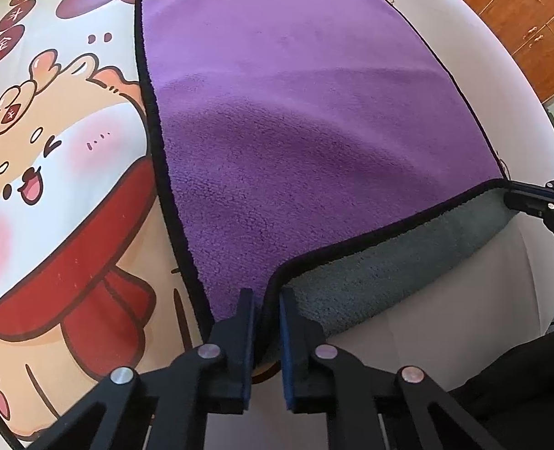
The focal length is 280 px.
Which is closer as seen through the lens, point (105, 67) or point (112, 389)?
point (112, 389)

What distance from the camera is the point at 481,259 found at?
18.0cm

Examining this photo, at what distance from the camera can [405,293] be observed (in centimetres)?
14.9

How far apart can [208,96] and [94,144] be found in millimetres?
73

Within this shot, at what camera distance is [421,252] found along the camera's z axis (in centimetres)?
15.5

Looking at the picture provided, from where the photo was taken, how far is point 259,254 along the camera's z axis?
134mm

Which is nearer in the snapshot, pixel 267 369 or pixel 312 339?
pixel 312 339

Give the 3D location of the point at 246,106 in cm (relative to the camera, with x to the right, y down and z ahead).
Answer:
(-1.7, -6.9, 15.2)

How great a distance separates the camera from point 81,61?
0.142m

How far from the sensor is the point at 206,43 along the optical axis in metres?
0.161

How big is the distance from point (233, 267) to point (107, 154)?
0.094m

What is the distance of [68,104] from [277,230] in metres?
0.157

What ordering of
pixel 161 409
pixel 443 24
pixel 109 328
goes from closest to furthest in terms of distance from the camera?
pixel 161 409
pixel 109 328
pixel 443 24

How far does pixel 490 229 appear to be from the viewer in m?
0.179

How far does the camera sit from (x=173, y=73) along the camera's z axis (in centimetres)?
14.9

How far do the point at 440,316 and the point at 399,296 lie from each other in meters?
0.045

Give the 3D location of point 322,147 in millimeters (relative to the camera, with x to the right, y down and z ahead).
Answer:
(27, -45, 157)

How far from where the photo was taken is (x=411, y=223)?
0.156 m

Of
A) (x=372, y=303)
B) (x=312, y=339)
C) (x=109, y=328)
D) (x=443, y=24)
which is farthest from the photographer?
(x=443, y=24)

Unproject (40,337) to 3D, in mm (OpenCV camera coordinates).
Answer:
(-124, 60, 99)

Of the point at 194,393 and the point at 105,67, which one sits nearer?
the point at 194,393

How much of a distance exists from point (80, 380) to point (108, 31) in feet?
0.796

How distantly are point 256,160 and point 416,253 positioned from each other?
4.25 inches
